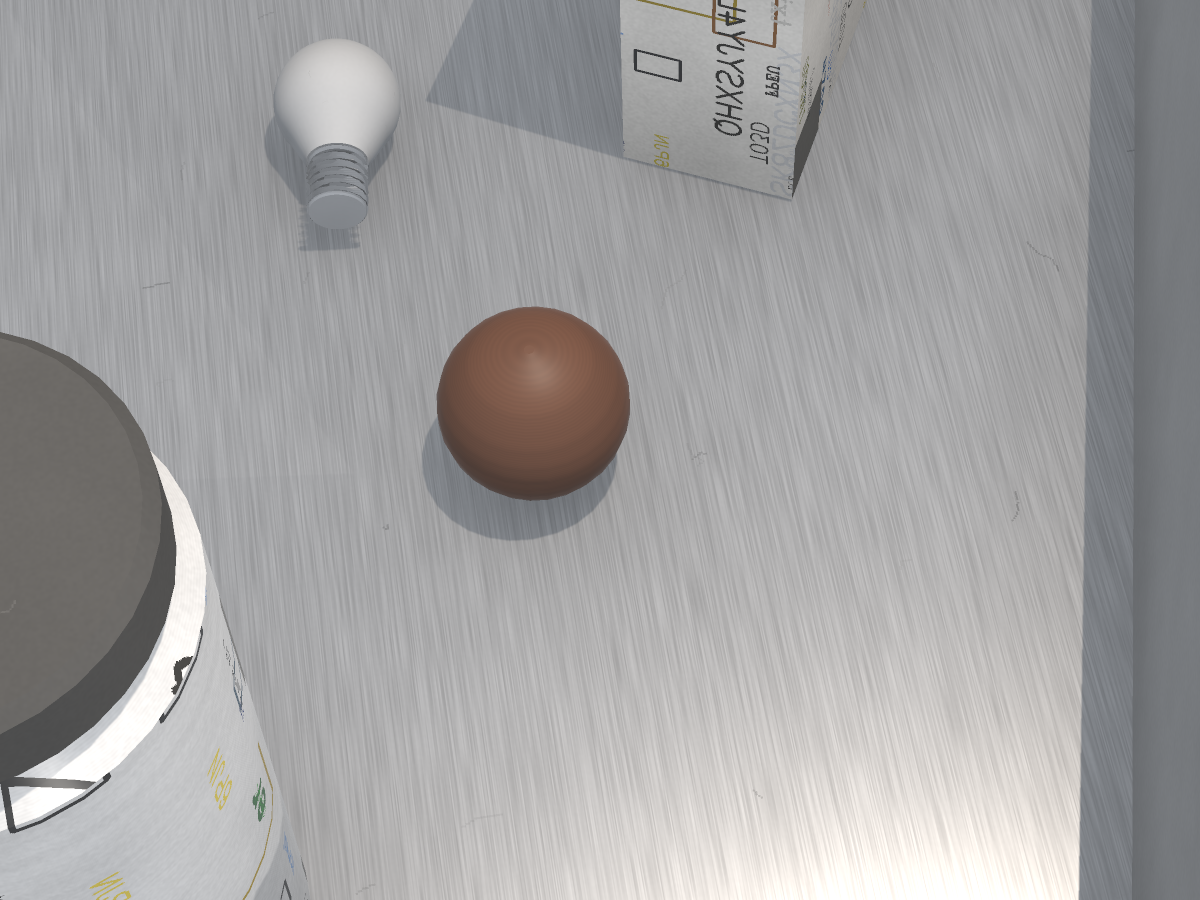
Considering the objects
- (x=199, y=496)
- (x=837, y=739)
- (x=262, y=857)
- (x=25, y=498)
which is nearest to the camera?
(x=25, y=498)

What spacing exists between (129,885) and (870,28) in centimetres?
26.5

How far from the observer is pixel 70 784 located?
311 mm

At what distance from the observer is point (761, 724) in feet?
1.461

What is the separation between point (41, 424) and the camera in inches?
12.46

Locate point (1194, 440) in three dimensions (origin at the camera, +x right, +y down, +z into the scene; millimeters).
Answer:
(93, -1, 400)

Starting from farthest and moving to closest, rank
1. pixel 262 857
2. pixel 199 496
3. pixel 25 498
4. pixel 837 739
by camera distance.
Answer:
1. pixel 199 496
2. pixel 837 739
3. pixel 262 857
4. pixel 25 498

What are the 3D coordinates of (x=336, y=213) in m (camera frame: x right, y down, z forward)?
(-0.050, -0.045, 0.490)

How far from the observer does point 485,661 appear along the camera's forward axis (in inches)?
17.83

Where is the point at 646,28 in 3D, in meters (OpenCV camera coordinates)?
(0.009, -0.078, 0.475)

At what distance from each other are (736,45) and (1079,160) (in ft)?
0.265

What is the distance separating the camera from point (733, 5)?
462mm

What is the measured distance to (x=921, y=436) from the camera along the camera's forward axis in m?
0.475

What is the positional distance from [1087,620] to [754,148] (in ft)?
0.367

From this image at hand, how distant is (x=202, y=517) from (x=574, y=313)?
0.081 m

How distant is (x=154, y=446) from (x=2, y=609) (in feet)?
0.579

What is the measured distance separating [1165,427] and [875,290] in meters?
0.078

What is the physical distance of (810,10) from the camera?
0.463 metres

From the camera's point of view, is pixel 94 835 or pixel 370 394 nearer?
pixel 94 835

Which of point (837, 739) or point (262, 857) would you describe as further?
point (837, 739)

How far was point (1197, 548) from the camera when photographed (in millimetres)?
388

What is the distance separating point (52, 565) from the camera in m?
0.306
